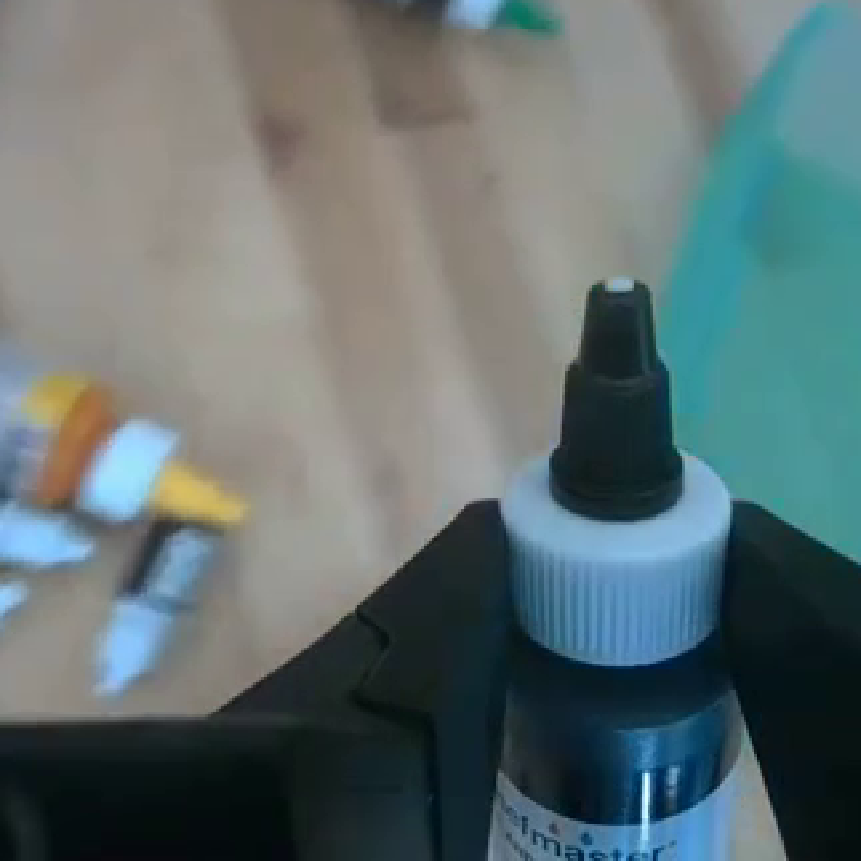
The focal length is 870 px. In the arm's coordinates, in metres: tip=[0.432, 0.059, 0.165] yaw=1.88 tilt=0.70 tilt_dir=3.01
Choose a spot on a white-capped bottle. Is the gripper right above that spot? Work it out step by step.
White-capped bottle: at (614, 601)
Spot straight below the gripper: (613, 534)
Offset right in the picture ~ -0.006 m
Offset up in the picture ~ -0.009 m
Picture right, in the arm's axes = (cos(yaw), sin(yaw)) = (cos(1.88), sin(1.88)) = (-0.304, 0.953)
Picture up, in the arm's axes = (-sin(yaw), cos(yaw)) = (-0.953, -0.304)
Move = offset right * picture right + offset up * picture up = -0.006 * (-0.304, 0.953) + (-0.009) * (-0.953, -0.304) = (0.010, -0.003) m
Target = tip + move = (0.432, 0.059) + (0.010, -0.003) = (0.442, 0.056) m
Length of the move = sqrt(0.010**2 + (-0.003)**2) = 0.010 m
Lined up (within 0.02 m)? 0.010 < 0.02, so yes
